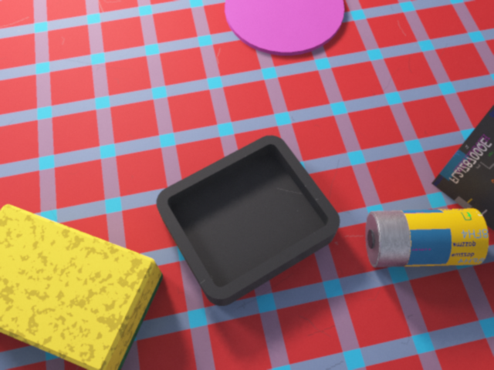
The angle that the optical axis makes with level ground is 64°.
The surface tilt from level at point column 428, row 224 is 8°.
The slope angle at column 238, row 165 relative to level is 87°.
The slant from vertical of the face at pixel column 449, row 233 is 78°.
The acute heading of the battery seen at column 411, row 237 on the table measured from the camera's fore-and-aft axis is 89°.
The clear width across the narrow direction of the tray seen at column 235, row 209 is 0.065 meters.
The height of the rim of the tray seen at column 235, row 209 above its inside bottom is 0.012 meters.
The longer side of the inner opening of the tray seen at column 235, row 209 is 0.078 meters.
